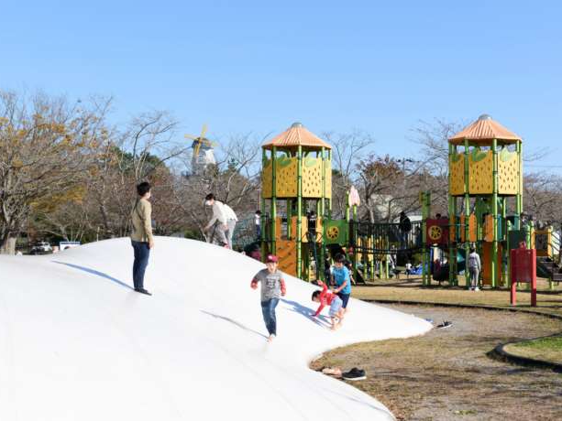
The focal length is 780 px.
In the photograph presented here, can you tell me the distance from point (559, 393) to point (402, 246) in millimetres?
25402

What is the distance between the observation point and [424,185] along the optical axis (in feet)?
177

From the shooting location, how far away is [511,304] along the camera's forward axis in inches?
921

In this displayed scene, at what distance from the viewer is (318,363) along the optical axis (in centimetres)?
1233

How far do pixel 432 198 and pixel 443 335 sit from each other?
131 ft

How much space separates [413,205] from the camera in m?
55.9

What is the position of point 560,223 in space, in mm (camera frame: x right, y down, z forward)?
(19844, 943, 55324)

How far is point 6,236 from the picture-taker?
31291 millimetres

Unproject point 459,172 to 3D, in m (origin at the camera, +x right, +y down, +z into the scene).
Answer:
(7.62, -1.62, 33.22)

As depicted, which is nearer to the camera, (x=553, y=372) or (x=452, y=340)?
(x=553, y=372)

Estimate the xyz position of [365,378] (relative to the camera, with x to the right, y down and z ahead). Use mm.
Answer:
(1180, 2352, 10899)

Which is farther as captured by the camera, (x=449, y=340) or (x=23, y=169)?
(x=23, y=169)

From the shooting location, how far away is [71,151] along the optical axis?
34120mm

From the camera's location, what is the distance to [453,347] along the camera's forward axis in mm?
14213

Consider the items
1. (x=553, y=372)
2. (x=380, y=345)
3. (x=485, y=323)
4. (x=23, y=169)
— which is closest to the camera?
(x=553, y=372)

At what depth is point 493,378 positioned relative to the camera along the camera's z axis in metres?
10.8

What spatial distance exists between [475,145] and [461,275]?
11.0 meters

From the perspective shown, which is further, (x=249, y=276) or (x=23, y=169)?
(x=23, y=169)

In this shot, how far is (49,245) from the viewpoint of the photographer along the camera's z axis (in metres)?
65.7

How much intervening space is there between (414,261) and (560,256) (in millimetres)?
9764

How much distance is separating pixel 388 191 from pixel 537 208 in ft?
35.2

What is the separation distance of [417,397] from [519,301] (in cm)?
1626

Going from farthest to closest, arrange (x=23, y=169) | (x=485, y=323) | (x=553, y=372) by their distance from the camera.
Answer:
(x=23, y=169)
(x=485, y=323)
(x=553, y=372)
